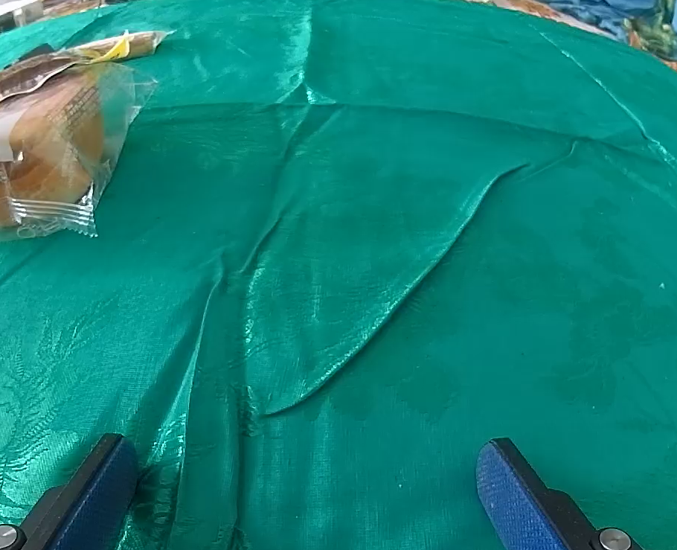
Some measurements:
Q1. The bun seen at (24, 160) is how far from the camera? Give it in centimeters. Roughly is fine.
A1. 13 centimeters

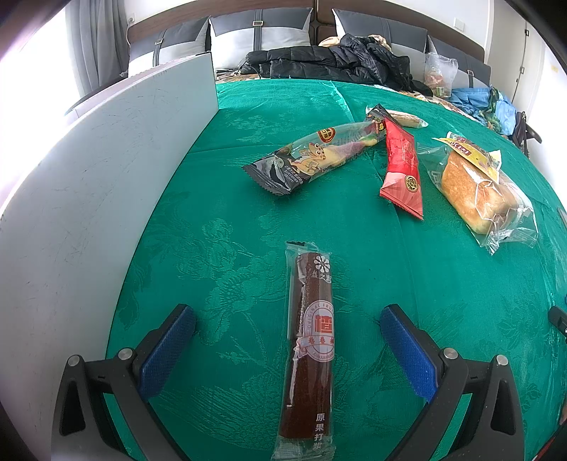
Q2. The spot at pixel (470, 215) is how far from the camera? Give it in centimeters. Roughly is fine.
A2. 13 centimeters

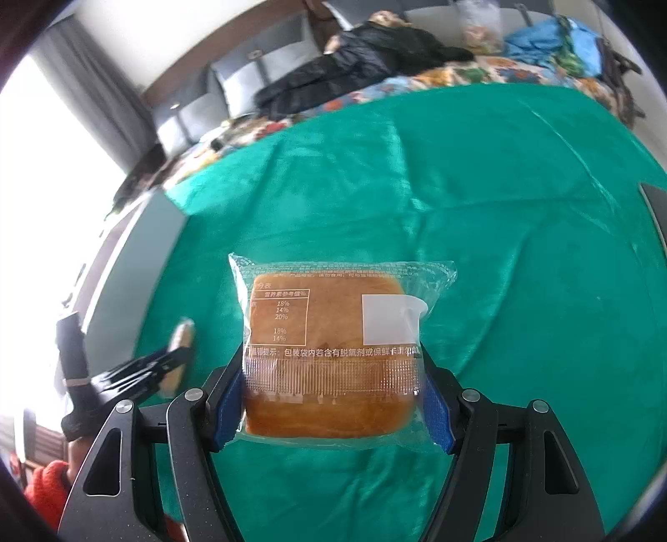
Q3. The spot at pixel (236, 213) is how far from the camera? Give it in centimeters. Roughly is fine.
A3. 38 centimeters

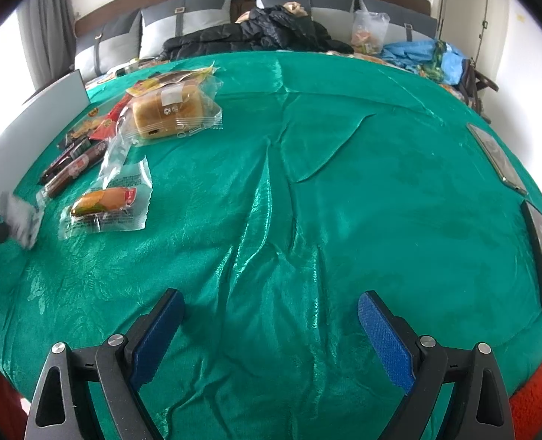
Q4. The bread loaf seen at (167, 110) is how far from the camera? Give it in centimeters. Roughly is fine.
A4. 18 centimeters

